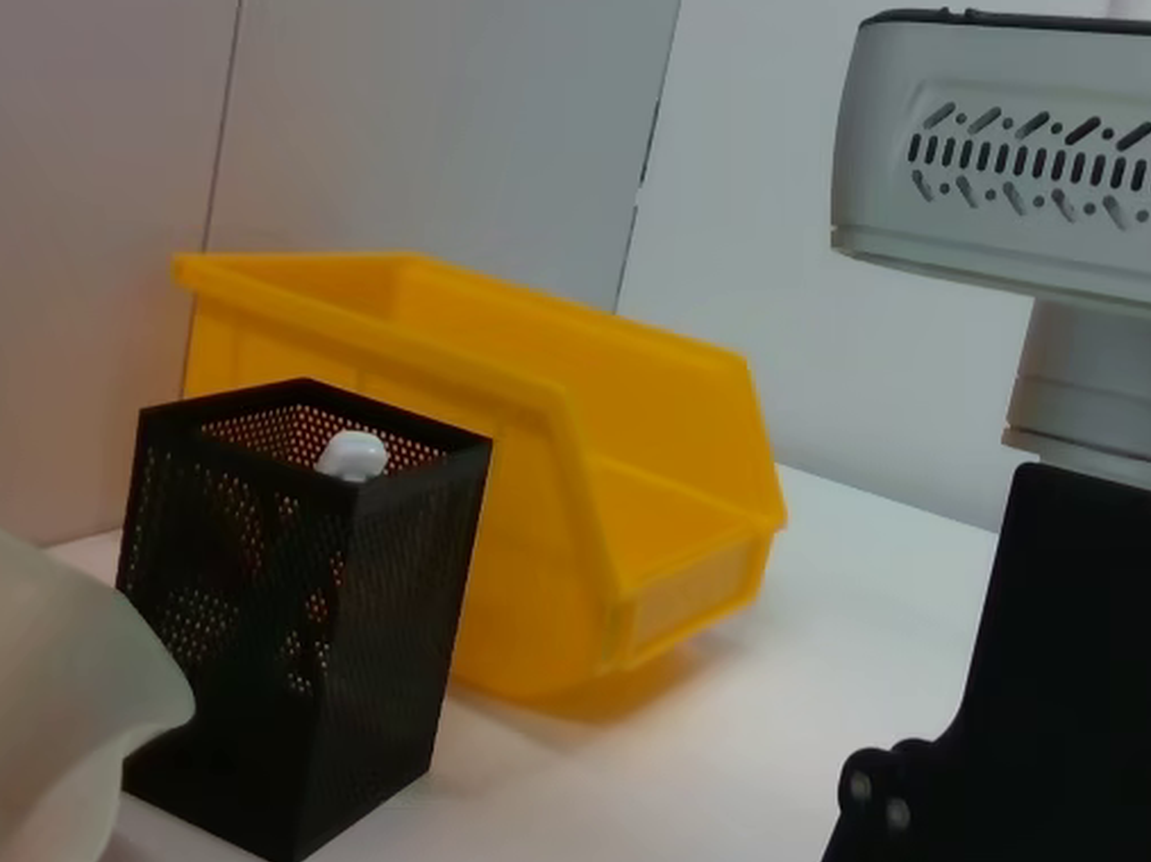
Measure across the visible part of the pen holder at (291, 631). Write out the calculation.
Actual size ≈ 9.6 cm
Edges: (119, 590), (451, 654)
Size in the image = √((451 − 119)² + (654 − 590)²) = 338 px
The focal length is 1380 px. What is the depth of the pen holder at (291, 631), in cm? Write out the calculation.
Depth = focal length × actual size / size in the image = 1380 × 9.6 / 338 = 39.2 cm
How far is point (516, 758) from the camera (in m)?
0.455
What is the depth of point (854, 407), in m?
0.887
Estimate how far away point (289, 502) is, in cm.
35.8
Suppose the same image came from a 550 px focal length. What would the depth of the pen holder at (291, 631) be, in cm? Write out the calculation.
Depth = focal length × actual size / size in the image = 550 × 9.6 / 338 = 15.6 cm
